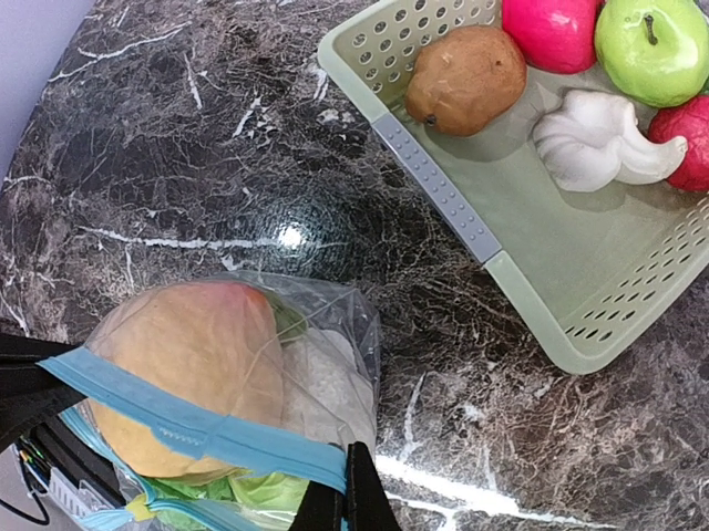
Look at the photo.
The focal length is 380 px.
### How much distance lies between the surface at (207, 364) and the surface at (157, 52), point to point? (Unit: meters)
approx 0.385 m

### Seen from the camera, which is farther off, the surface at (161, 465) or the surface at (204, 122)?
That's the surface at (204, 122).

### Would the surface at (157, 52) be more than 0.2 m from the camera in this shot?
Yes

